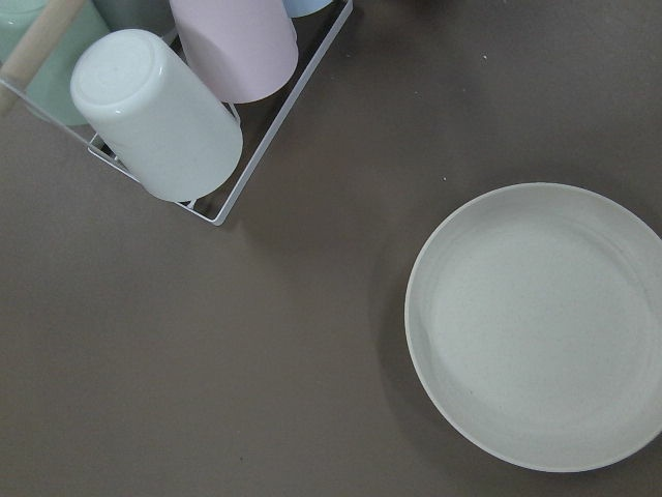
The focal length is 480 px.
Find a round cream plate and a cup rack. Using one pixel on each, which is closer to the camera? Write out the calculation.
Round cream plate: pixel (534, 302), depth ≈ 36.1 cm
Cup rack: pixel (263, 116), depth ≈ 40.6 cm
Compare the depths: 36.1 < 40.6
Answer: round cream plate
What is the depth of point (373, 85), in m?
0.405
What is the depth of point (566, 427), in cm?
33.9
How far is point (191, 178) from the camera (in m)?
0.293
